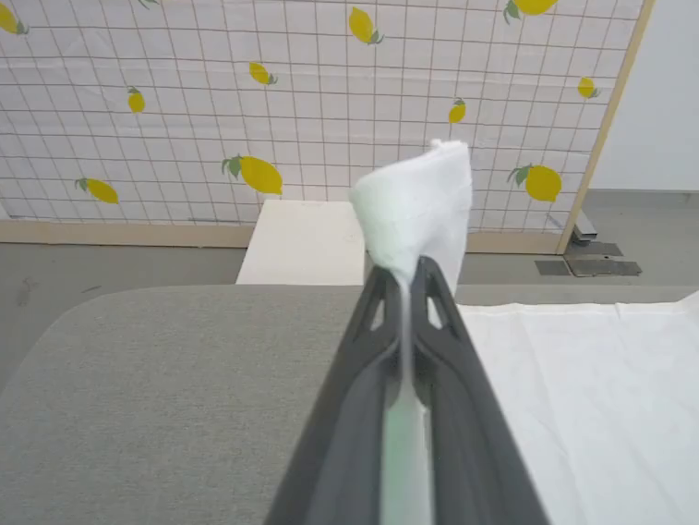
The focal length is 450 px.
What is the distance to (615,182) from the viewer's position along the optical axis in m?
1.098

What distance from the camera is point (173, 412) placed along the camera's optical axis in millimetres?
390

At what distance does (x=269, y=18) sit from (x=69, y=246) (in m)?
0.734

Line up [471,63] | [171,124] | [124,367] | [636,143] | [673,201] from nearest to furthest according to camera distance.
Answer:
[124,367] < [471,63] < [171,124] < [636,143] < [673,201]

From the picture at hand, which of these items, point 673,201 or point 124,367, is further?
point 673,201

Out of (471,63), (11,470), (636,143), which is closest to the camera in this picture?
(11,470)

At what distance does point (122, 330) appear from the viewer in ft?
1.535

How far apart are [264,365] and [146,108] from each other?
64.2 centimetres

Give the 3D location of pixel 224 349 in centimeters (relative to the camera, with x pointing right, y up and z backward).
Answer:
(-11.5, -8.1, -43.6)

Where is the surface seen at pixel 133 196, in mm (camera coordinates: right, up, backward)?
(-455, 141, -990)

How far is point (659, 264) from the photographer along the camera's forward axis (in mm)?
1020

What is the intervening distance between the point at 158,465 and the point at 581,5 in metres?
0.837

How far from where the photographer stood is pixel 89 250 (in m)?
1.092

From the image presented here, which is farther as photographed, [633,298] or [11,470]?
[633,298]

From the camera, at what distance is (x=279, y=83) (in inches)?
31.64

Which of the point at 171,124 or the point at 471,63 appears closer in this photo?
the point at 471,63

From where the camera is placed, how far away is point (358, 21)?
724 mm

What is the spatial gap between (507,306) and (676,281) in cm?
78.6

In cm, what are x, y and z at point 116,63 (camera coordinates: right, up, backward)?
(-40.0, 34.4, -79.3)

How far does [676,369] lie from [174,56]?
841 mm

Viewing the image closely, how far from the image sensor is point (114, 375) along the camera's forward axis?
42.4 cm

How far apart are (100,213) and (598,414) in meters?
1.024

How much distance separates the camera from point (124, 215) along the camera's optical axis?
1.028 m
